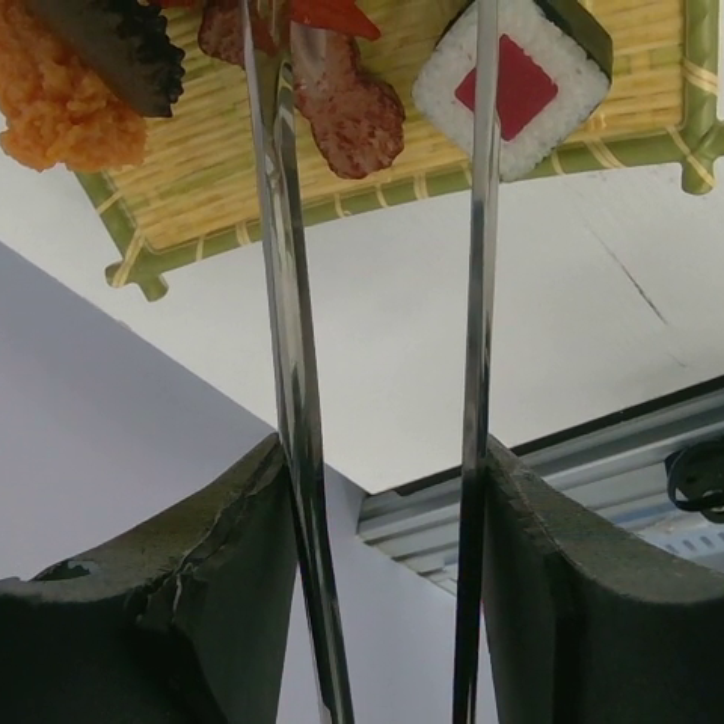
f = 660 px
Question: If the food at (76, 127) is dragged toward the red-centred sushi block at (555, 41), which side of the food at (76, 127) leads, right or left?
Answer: right

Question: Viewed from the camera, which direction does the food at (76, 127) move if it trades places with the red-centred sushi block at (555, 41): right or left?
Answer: right

